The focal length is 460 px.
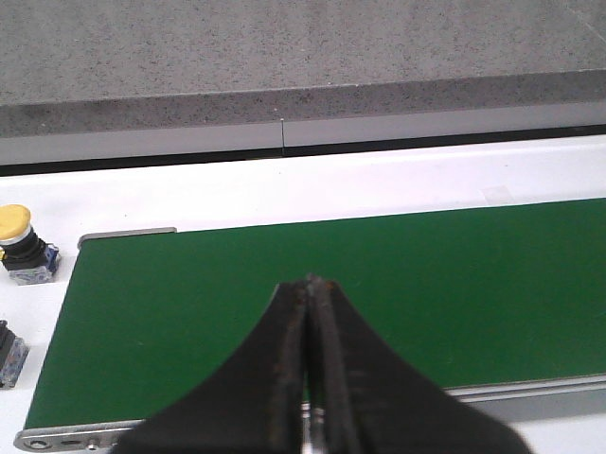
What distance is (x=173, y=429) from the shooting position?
0.191 ft

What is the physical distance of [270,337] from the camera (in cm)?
8.7

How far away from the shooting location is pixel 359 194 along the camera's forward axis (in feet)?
1.67

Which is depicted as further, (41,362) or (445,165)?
(445,165)

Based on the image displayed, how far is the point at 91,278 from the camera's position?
1.169 feet

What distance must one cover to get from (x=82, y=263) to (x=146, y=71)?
0.24 metres

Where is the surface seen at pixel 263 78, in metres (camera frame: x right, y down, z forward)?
(-0.043, -0.137, 0.499)

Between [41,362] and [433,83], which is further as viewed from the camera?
[433,83]

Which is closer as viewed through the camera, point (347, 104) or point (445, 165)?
point (347, 104)

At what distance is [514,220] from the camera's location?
0.39 metres

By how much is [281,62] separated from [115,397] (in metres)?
0.37

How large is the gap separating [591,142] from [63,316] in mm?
587

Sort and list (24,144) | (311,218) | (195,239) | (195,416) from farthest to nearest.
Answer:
(24,144), (311,218), (195,239), (195,416)

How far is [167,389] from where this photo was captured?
29.5 cm

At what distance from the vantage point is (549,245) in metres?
0.37

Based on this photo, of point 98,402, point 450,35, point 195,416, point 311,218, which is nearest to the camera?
point 195,416

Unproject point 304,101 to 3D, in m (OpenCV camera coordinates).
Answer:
(0.000, -0.112, 0.496)

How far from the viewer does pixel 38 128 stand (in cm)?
49.3

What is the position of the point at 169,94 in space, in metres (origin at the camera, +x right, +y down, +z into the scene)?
(-0.138, -0.115, 0.478)

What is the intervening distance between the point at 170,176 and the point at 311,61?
0.675 ft

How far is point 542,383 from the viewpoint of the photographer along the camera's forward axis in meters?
0.29

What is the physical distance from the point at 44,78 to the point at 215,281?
0.33 m

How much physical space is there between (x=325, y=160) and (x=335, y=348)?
0.47m
